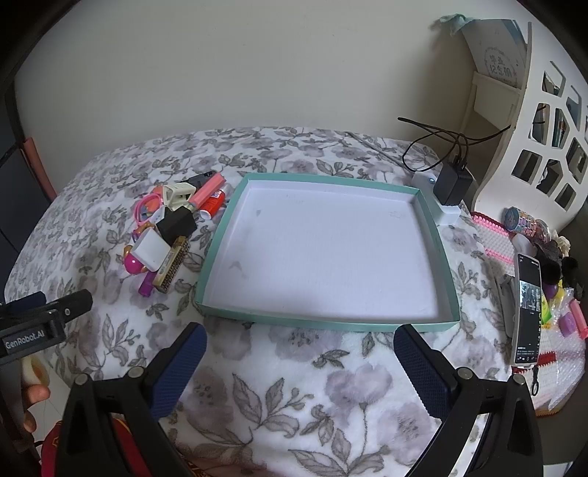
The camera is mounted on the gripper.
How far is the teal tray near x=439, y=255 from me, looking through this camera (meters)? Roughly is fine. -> It's 0.26 m away.
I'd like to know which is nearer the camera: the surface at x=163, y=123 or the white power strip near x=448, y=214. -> The white power strip near x=448, y=214 is nearer.
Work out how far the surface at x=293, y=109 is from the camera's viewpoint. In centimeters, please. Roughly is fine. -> Its depth is about 51 cm.
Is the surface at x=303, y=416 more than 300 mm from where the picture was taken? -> No
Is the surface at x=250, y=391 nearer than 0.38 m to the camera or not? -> Yes
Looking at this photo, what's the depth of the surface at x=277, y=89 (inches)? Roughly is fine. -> I'd say 18 in.
